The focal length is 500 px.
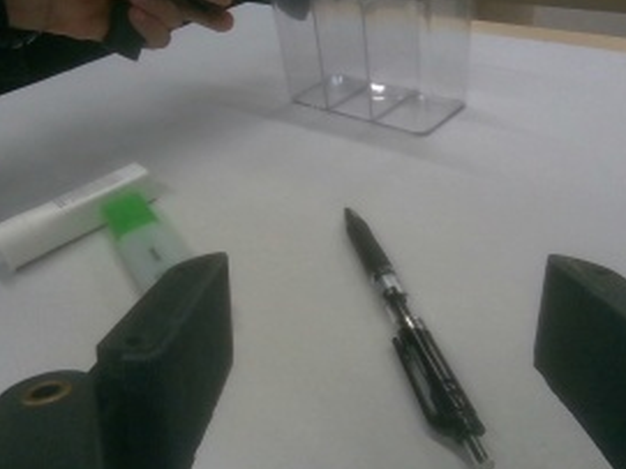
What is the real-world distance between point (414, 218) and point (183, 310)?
7.86 inches

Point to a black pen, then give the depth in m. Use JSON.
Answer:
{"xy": [414, 331], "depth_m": 0.192}

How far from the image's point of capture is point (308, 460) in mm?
167

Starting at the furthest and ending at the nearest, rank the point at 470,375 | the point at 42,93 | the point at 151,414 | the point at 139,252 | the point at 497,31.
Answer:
the point at 497,31
the point at 42,93
the point at 139,252
the point at 470,375
the point at 151,414

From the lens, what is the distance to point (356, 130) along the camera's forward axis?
34.8 cm

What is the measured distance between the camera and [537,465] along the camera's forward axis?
0.15m

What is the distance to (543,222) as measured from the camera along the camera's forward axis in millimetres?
245

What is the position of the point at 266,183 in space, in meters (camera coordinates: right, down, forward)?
(-0.028, -0.031, 0.310)

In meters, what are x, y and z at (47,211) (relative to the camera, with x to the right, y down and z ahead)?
(-0.143, -0.012, 0.278)

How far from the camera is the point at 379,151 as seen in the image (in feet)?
1.06

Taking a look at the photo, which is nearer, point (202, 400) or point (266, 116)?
point (202, 400)

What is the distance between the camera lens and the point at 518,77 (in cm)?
38.3

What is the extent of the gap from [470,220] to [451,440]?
123 millimetres

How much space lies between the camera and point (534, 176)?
277 mm

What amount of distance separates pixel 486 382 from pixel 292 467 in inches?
2.99

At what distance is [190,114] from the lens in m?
0.41

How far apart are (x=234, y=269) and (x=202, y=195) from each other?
0.08m

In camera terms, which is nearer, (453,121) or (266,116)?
(453,121)
